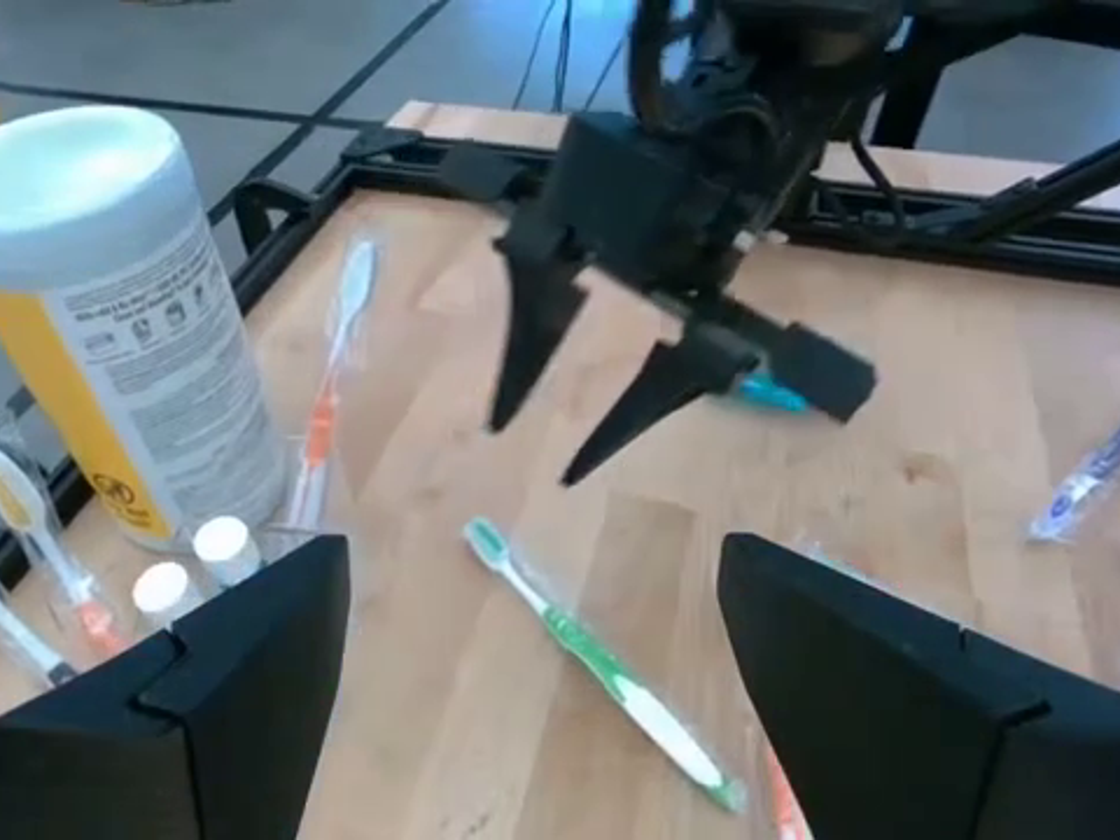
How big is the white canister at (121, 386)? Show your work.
Real size ≈ 21.1 cm
Edge pixels: (29, 118), (172, 535)
Size in pixels = √((172 − 29)² + (535 − 118)²) = 441 px
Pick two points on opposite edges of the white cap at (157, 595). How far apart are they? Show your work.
Real size ≈ 2.2 cm
Edge pixels: (137, 608), (187, 578)
Size in pixels = √((187 − 137)² + (608 − 578)²) = 58 px
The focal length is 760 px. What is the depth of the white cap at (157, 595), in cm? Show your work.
Depth = focal length × real size ÷ size in pixels = 760 × 2.2 ÷ 58 = 28.8 cm
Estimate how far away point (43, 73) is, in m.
3.166
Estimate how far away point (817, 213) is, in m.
0.585
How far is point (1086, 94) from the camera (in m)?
2.345
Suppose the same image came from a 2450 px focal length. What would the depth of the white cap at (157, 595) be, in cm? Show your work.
Depth = focal length × real size ÷ size in pixels = 2450 × 2.2 ÷ 58 = 92.9 cm
